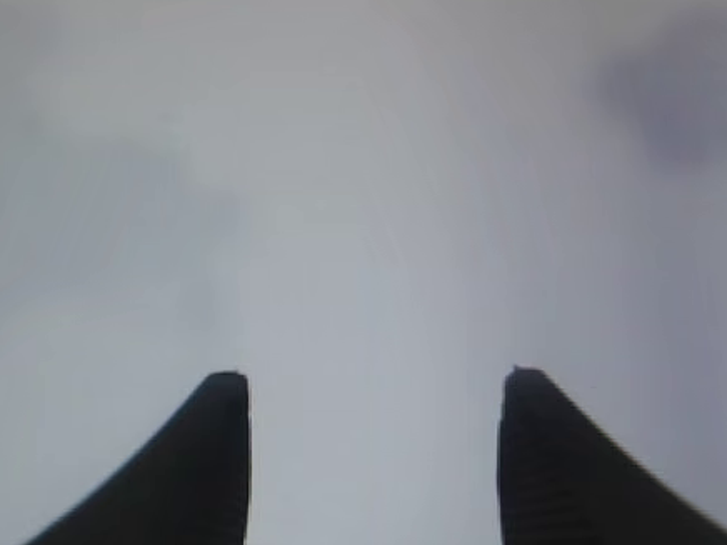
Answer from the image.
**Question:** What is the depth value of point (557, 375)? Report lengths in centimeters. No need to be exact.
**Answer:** 35 cm.

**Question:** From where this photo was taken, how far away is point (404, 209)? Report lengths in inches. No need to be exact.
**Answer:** The camera is 15 in from point (404, 209).

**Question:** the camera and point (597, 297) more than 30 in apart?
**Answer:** no

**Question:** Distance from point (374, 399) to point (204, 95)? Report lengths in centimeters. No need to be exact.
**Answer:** The distance is about 16 cm.

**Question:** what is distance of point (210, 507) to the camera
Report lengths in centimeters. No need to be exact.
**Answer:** 10 cm.

